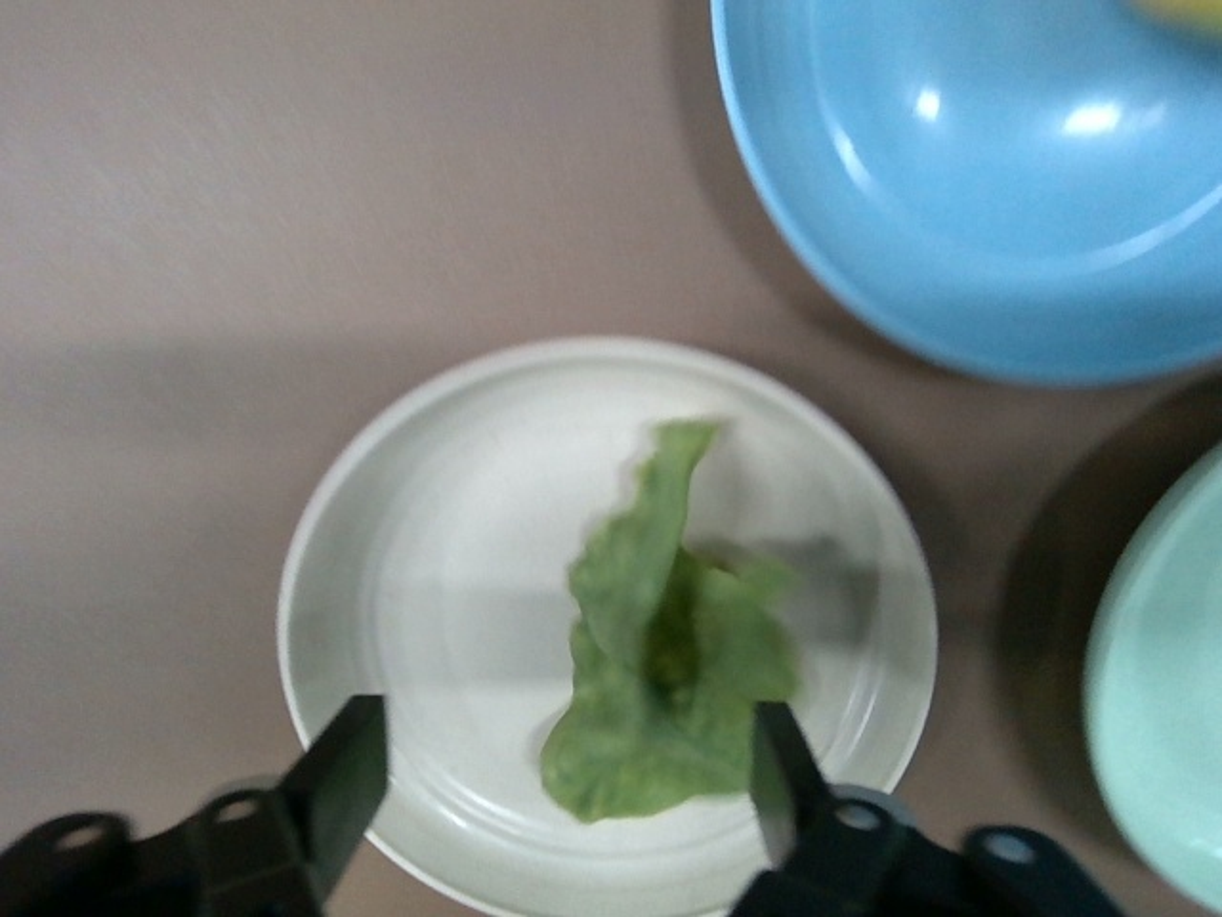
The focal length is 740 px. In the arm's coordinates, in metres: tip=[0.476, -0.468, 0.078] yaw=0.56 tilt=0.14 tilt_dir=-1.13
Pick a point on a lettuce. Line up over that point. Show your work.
Lettuce: pixel (659, 639)
Where the gripper would land: (586, 624)
Gap right in the picture: about 0.022 m
Gap up in the picture: about -0.003 m
Picture right, in the arm's axes = (cos(yaw), sin(yaw)) = (cos(0.56), sin(0.56)) = (0.847, 0.531)
Picture up, in the arm's axes = (-sin(yaw), cos(yaw)) = (-0.531, 0.847)
Move = gap right * picture right + gap up * picture up = 0.022 * (0.847, 0.531) + (-0.003) * (-0.531, 0.847) = (0.020, 0.009) m
Target = tip + move = (0.476, -0.468) + (0.020, 0.009) = (0.496, -0.459) m
Length of the move = sqrt(0.020^2 + 0.009^2) = 0.022 m
Lined up before the move (within 0.02 m)? 0.022 >= 0.02, so no
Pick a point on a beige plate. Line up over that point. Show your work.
Beige plate: pixel (403, 574)
Where the gripper would land: (586, 624)
Gap right in the picture: about -0.057 m
Gap up in the picture: about 0.014 m
Picture right, in the arm's axes = (cos(yaw), sin(yaw)) = (cos(0.56), sin(0.56)) = (0.847, 0.531)
Picture up, in the arm's axes = (-sin(yaw), cos(yaw)) = (-0.531, 0.847)
Move = gap right * picture right + gap up * picture up = -0.057 * (0.847, 0.531) + 0.014 * (-0.531, 0.847) = (-0.056, -0.018) m
Target = tip + move = (0.476, -0.468) + (-0.056, -0.018) = (0.420, -0.486) m
Length of the move = sqrt((-0.056)^2 + (-0.018)^2) = 0.059 m
Lined up before the move (within 0.02 m)? 0.059 >= 0.02, so no
